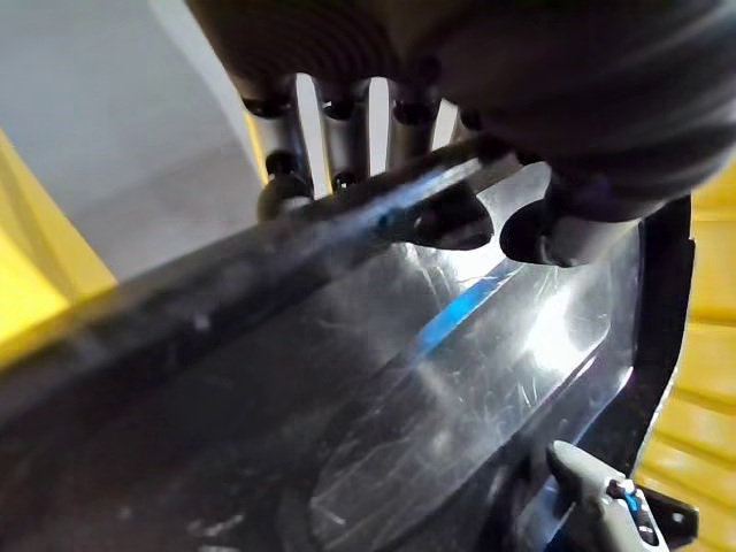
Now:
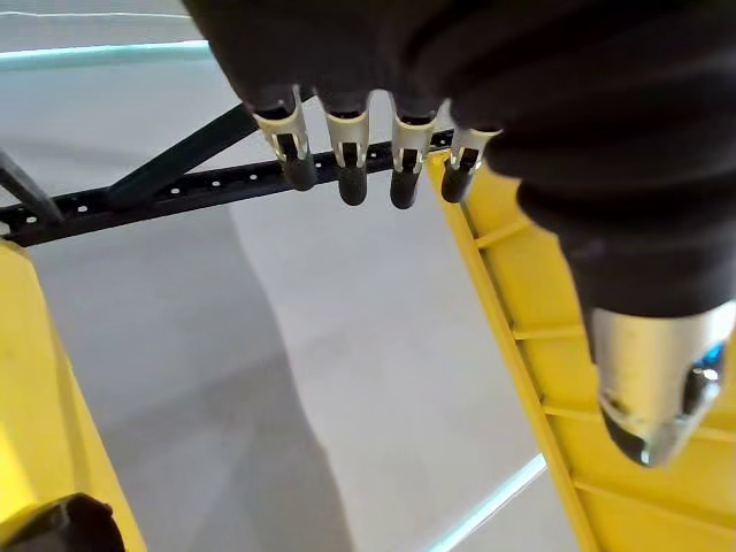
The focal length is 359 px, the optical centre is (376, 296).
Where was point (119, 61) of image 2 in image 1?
out of view
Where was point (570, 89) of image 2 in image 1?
on the gripper
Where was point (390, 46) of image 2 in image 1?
on the gripper
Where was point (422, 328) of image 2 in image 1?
hidden
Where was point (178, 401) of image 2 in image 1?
[146, 179]
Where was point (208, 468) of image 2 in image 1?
[193, 244]
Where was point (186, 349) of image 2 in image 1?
[140, 123]
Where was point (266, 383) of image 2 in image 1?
[234, 165]
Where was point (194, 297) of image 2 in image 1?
[135, 64]
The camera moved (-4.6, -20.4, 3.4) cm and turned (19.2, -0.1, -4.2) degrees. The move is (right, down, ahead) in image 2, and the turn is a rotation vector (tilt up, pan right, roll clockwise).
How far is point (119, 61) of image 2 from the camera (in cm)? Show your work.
In image 1: out of view, so can't triangulate
Depth ≈ 72.0 cm
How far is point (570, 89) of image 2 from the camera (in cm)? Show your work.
In image 1: it moves with the camera, so can't triangulate
Depth ≈ 4.8 cm
